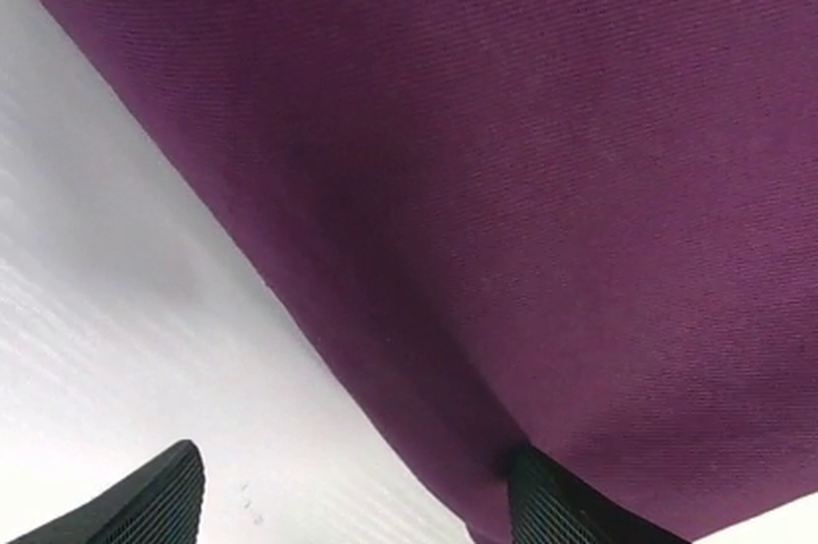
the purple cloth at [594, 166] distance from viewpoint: 11.6cm
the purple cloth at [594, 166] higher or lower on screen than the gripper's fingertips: higher
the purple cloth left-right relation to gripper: right
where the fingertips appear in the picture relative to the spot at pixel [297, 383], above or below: below
